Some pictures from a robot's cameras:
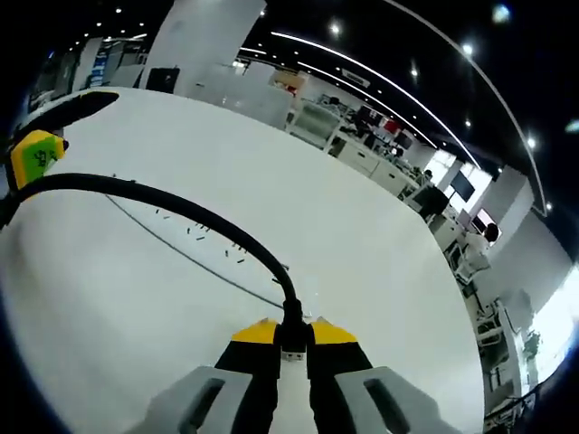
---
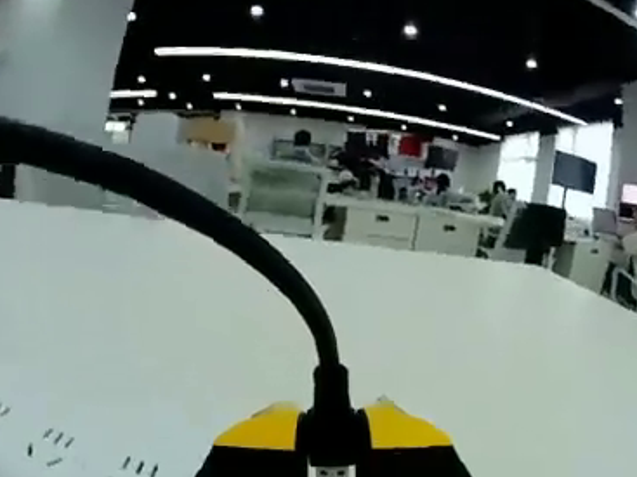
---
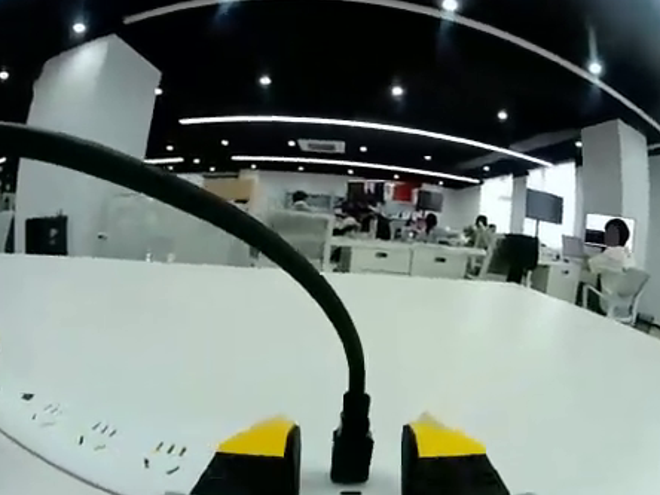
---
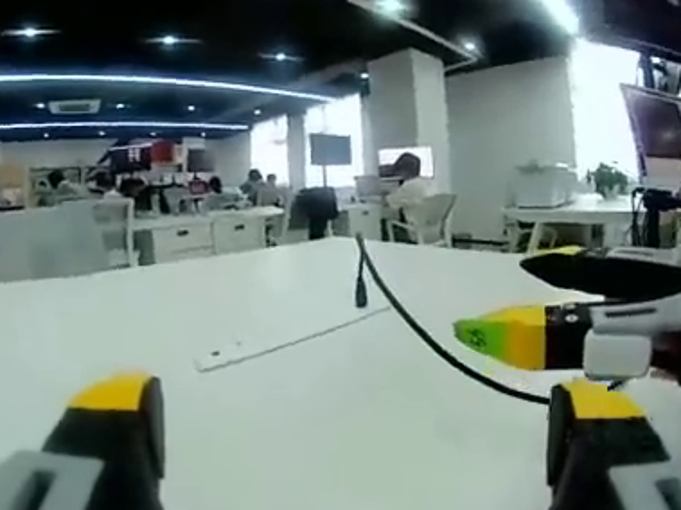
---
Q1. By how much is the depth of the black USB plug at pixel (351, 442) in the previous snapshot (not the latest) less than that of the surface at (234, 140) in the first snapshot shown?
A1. 0.289 meters.

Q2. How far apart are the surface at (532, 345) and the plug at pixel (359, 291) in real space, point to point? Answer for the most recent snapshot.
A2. 0.412 meters.

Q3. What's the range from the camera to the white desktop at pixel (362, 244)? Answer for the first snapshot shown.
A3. 0.297 meters.

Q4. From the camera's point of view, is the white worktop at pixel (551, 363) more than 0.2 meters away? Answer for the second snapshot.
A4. Yes.

